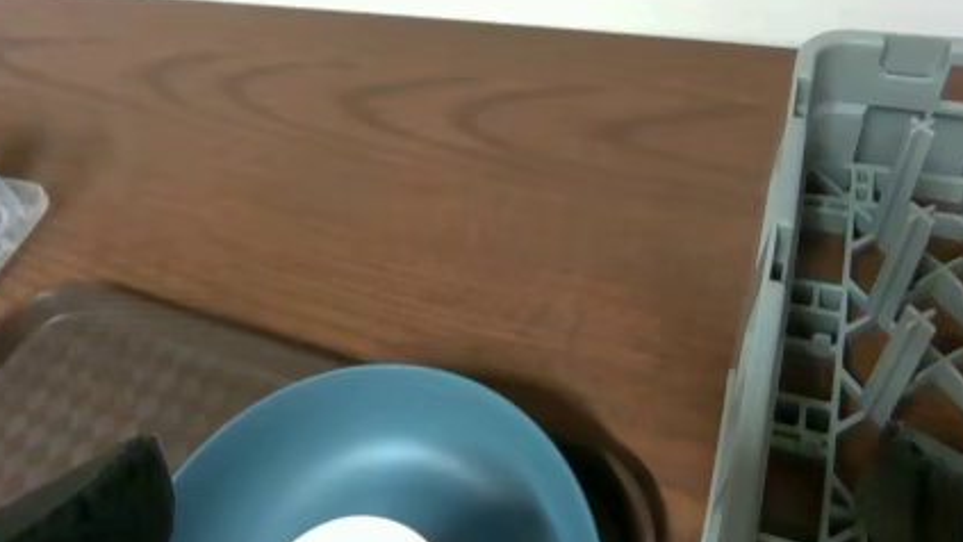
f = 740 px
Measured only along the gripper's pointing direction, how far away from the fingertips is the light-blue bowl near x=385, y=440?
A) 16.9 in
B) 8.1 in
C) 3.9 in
B
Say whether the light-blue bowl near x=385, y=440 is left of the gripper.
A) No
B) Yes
B
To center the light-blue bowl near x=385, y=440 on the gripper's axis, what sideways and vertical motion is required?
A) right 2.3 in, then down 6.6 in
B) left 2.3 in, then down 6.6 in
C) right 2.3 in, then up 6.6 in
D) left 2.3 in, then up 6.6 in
B
